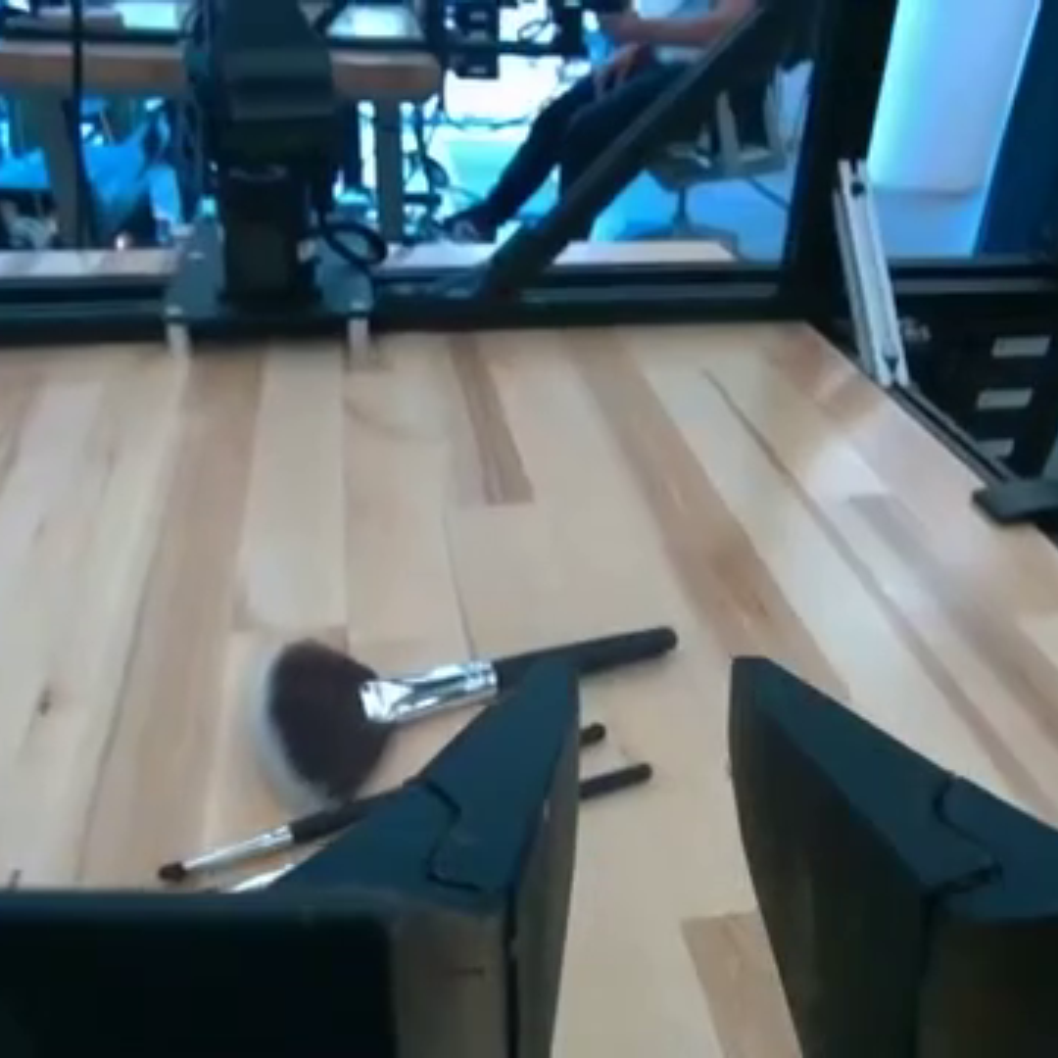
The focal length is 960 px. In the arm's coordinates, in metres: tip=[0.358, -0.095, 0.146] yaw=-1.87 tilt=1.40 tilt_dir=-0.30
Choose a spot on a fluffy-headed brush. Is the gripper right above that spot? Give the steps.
Fluffy-headed brush: pixel (377, 700)
Going straight down, the gripper lands: below the picture
Error right in the picture ≈ -0.079 m
Error up in the picture ≈ 0.170 m
Picture right, in the arm's axes = (cos(yaw), sin(yaw)) = (cos(-1.87), sin(-1.87)) = (-0.295, -0.956)
Picture up, in the arm's axes = (-sin(yaw), cos(yaw)) = (0.956, -0.295)
Move = error right · picture right + error up · picture up = -0.079 · (-0.295, -0.956) + 0.170 · (0.956, -0.295) = (0.186, 0.025) m
Goal = tip + move = (0.358, -0.095) + (0.186, 0.025) = (0.544, -0.070) m
Length of the move = √(0.186² + 0.025²) = 0.188 m
Lined up (within 0.02 m)? 0.188 ≥ 0.02, so no
